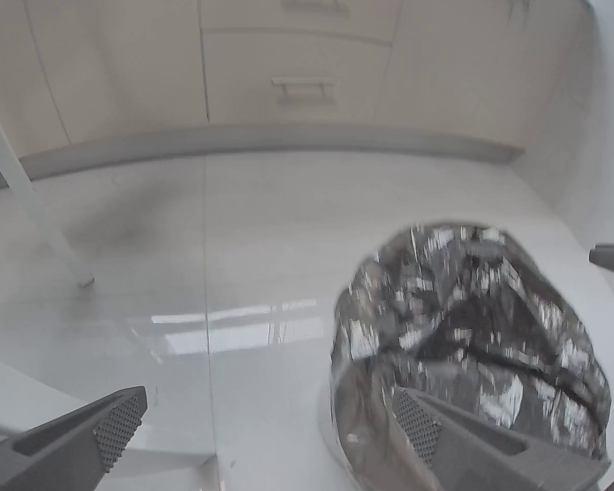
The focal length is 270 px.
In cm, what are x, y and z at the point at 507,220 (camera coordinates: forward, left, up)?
(74.1, -63.1, 8.4)

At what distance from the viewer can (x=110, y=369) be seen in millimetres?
302

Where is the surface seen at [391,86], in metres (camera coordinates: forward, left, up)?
(0.658, -0.236, 0.429)

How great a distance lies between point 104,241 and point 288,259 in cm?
38.8

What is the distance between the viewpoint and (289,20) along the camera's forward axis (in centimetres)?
48.1

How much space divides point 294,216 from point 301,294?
20.0 centimetres

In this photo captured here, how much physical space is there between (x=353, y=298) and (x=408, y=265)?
5.8 cm

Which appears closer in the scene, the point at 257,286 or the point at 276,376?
the point at 276,376

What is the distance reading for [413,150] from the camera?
910 mm

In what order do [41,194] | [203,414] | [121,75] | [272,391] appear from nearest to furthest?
[203,414]
[272,391]
[121,75]
[41,194]

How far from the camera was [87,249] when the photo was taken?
0.44m

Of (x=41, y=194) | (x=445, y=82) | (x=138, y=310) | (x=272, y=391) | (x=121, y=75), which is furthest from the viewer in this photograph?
(x=445, y=82)

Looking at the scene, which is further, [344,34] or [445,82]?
[445,82]

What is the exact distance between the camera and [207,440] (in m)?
0.27

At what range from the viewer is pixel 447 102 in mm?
728

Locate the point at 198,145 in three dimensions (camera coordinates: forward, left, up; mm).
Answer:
(691, 302, 291)

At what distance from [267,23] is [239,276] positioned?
537 mm

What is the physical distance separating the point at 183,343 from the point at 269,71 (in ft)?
1.97

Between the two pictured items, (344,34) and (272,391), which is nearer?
(272,391)

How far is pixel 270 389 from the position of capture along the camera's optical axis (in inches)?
13.32

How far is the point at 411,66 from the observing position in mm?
625

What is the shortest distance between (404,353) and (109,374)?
0.40 m

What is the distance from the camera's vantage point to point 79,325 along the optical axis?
33.2cm
